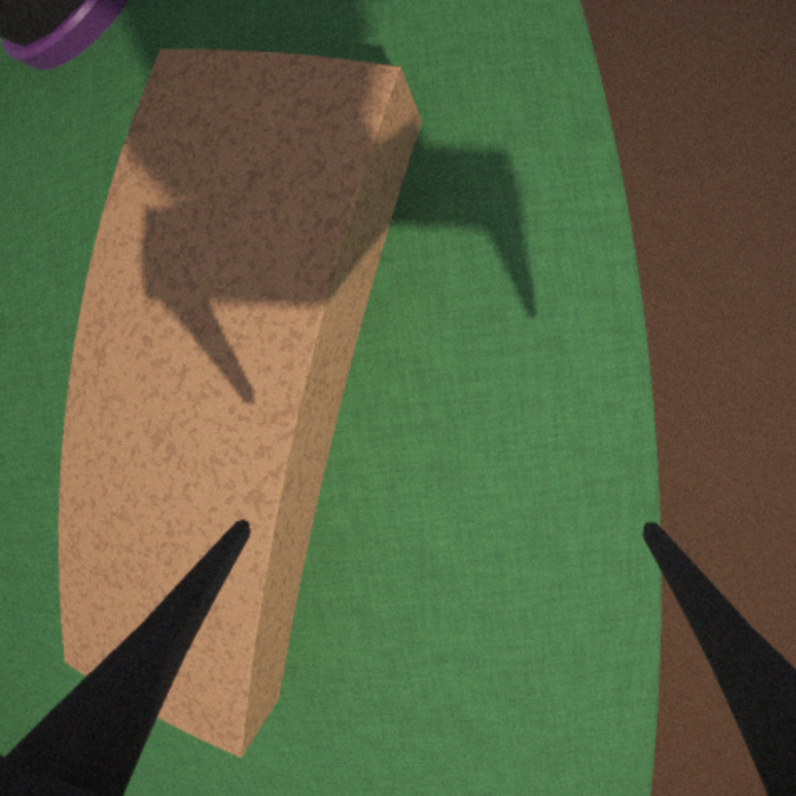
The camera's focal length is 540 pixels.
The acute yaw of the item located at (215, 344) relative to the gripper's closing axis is 75°.
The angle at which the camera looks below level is 77°.
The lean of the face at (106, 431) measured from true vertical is 90°.
